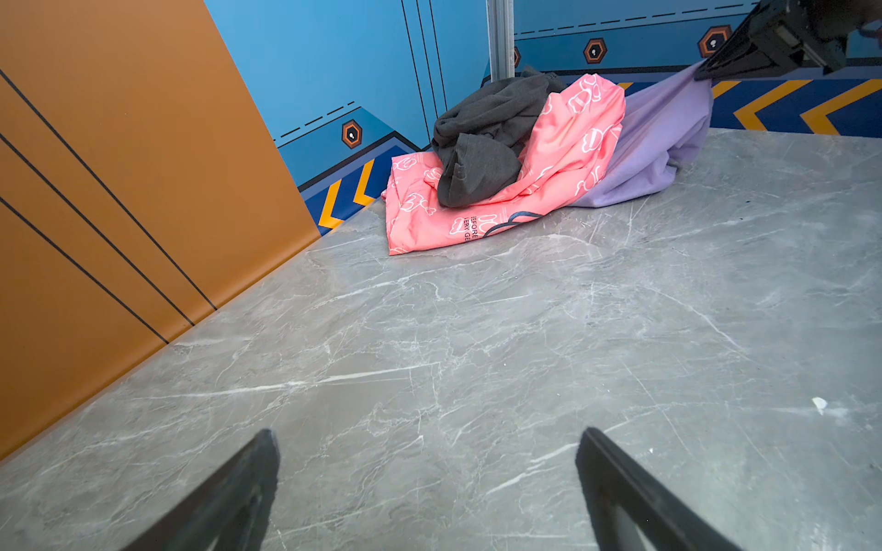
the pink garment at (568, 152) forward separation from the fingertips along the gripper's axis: 0.356 metres.
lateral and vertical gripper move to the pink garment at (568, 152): 0.182 metres to the right; 0.036 metres up.
